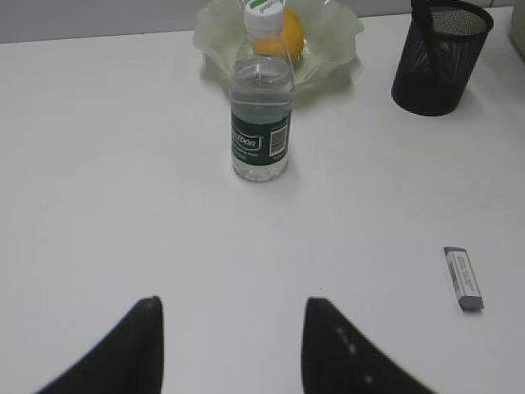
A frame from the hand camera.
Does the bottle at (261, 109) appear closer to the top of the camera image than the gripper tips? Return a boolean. true
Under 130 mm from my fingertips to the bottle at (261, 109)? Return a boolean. false
